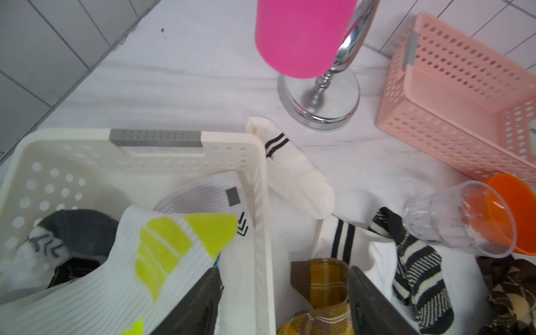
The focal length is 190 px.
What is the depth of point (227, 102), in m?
0.291
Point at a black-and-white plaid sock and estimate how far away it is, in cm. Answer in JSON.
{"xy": [419, 287], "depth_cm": 24.2}
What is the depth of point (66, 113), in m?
0.240
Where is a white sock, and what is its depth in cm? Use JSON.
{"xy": [296, 179], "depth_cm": 26.9}
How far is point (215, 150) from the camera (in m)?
0.199
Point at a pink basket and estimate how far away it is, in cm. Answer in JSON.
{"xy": [458, 100], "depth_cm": 40.3}
